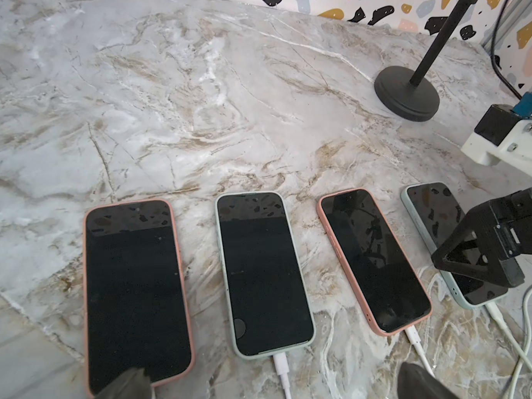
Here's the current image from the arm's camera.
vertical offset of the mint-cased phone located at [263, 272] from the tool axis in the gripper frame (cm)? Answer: 5.1 down
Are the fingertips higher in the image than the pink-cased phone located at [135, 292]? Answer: No.
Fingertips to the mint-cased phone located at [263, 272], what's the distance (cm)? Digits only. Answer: 14.6
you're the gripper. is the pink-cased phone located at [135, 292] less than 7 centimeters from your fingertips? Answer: No.
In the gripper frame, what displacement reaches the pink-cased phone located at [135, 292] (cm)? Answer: 11.0 left; 4.7 down; 10.4 forward
